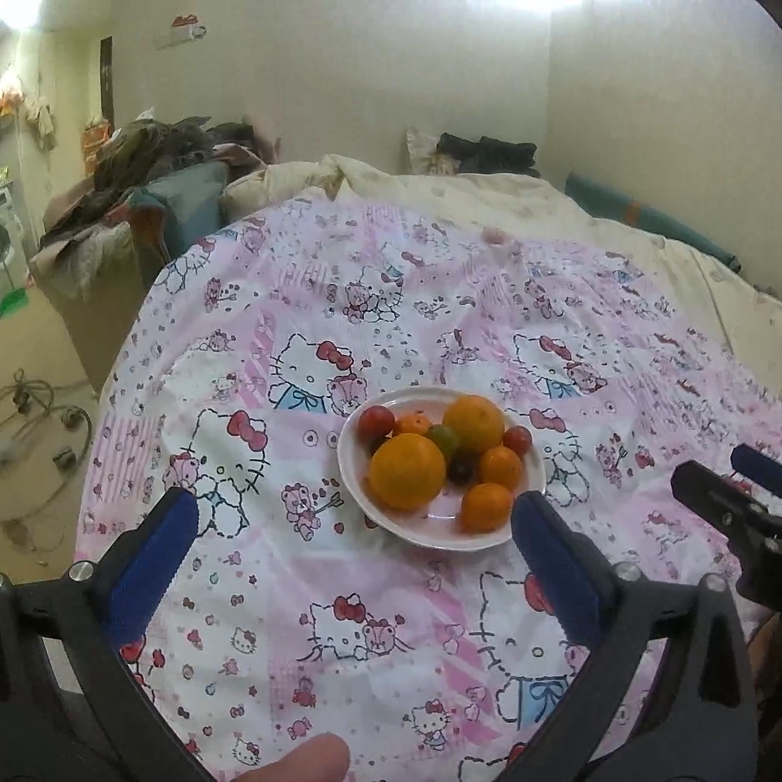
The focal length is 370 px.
width of the big orange near (406, 471) in scene (m):
0.063
measured depth of the white plate near (433, 527) (m):
0.292
depth at the pink cartoon-cat bedsheet near (299, 622) (m):
0.214
